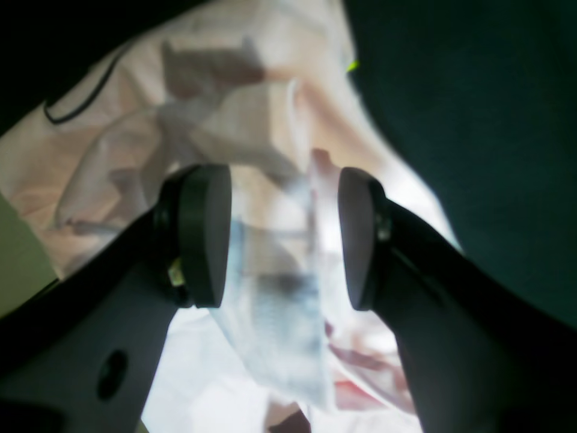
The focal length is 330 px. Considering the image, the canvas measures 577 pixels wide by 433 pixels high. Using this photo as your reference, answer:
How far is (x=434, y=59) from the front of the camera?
5.23 inches

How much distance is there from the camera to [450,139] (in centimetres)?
14.0

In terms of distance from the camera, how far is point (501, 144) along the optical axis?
0.14 metres

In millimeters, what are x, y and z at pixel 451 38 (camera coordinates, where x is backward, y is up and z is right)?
(-130, 70, 64)

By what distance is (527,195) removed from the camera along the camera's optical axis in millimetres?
141

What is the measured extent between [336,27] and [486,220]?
10.4 cm

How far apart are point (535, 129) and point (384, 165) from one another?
0.210 ft

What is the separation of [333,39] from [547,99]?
0.09 meters

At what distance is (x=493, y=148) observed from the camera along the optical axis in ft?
0.45

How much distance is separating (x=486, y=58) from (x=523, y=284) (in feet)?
0.33

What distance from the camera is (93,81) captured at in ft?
0.49

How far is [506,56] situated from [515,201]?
0.06 meters

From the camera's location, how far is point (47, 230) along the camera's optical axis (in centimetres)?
17.3

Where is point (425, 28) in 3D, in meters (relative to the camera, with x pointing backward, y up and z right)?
(-0.131, 0.074, 0.054)

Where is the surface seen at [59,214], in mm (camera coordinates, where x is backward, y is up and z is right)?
(-168, 1, -119)

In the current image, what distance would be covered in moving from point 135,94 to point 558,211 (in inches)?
7.52

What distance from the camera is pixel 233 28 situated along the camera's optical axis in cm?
12.8

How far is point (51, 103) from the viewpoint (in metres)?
0.16
